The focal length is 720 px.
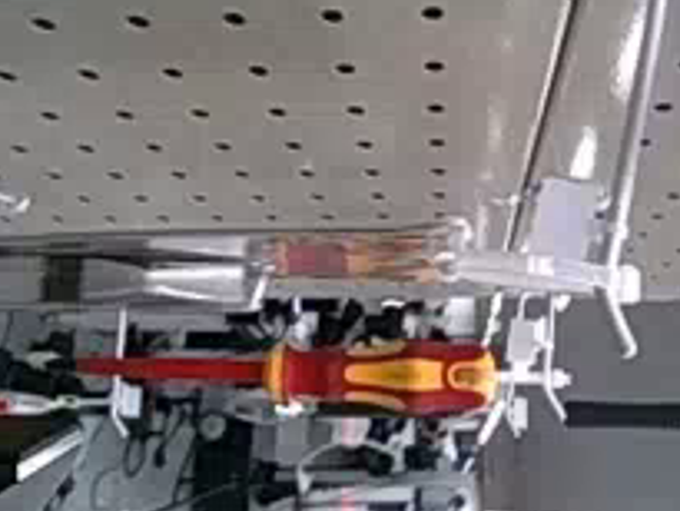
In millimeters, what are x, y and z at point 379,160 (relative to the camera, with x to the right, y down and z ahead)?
(18, -41, 311)

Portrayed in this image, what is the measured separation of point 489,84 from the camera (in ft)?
0.797

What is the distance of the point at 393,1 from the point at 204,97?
0.093 meters

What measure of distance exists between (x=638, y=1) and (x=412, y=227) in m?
0.188

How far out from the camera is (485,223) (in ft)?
1.243

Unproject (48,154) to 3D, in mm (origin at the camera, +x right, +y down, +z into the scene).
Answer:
(-126, -45, 322)

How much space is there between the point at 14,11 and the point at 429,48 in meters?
0.126

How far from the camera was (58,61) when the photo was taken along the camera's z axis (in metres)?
0.248

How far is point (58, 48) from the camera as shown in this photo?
240 millimetres

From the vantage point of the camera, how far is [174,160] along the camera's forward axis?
32.4 cm

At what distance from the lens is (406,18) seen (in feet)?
0.684

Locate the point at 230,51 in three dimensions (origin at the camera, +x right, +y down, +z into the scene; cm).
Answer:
(-3.5, -6.7, 23.4)

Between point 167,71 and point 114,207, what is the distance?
0.492 ft

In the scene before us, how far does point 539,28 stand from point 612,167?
0.112 m

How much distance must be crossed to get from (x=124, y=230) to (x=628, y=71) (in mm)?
291

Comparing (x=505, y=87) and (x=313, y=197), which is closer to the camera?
(x=505, y=87)

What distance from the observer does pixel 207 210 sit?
1.247 ft

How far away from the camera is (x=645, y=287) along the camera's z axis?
0.490 m

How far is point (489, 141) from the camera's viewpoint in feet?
0.935
